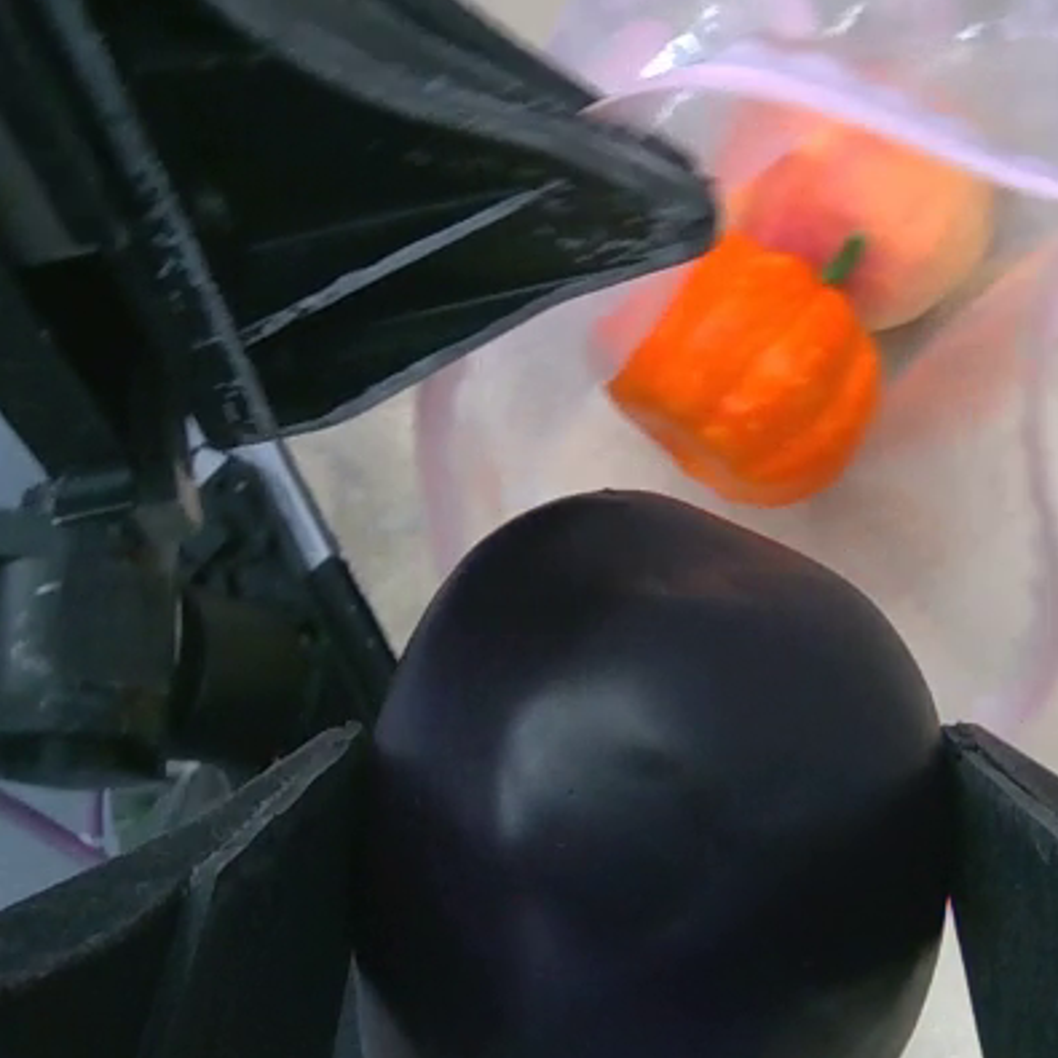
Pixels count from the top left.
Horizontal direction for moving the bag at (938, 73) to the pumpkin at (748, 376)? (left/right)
left
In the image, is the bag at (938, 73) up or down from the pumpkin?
up
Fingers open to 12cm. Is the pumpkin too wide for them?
no
